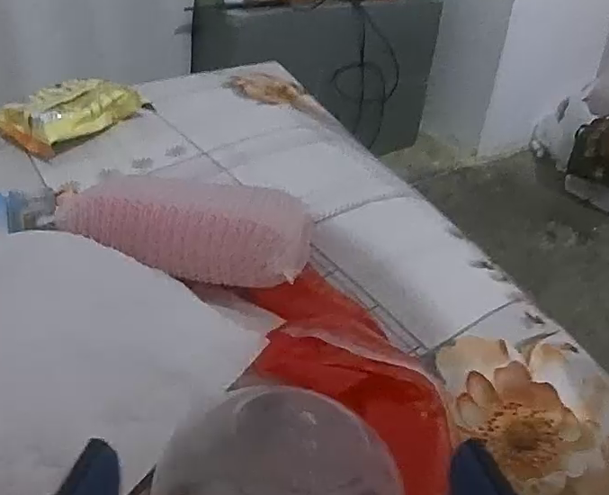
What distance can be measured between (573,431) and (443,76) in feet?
4.28

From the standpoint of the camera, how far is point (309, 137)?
1.238ft

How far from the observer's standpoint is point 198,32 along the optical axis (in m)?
0.98

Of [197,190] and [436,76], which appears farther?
[436,76]

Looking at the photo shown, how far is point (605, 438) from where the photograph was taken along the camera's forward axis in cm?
19.9

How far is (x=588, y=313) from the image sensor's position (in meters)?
0.99

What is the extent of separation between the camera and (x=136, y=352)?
0.464 feet

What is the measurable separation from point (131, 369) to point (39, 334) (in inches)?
1.04

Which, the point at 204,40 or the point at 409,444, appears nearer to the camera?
the point at 409,444

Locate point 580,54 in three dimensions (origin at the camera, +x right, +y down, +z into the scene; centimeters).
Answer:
(82.6, -59.8, 144.2)

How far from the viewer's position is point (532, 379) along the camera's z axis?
22.3 cm

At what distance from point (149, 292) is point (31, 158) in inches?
9.31

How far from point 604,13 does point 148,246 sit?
170.6 cm

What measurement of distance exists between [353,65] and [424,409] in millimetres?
1065

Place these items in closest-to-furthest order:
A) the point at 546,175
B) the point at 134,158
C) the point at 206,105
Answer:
the point at 134,158
the point at 206,105
the point at 546,175

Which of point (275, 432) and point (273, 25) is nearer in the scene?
point (275, 432)

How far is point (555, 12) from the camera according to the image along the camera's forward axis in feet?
4.14

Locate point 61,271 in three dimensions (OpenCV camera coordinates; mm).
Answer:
(-70, 6, 149)

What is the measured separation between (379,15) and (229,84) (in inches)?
30.11

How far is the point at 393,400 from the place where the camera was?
6.03 inches

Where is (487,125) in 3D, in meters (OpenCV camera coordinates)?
(0.475, -0.325, 1.365)

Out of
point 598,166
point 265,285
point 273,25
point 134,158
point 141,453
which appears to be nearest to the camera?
point 141,453

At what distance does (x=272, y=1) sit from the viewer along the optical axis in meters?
0.99
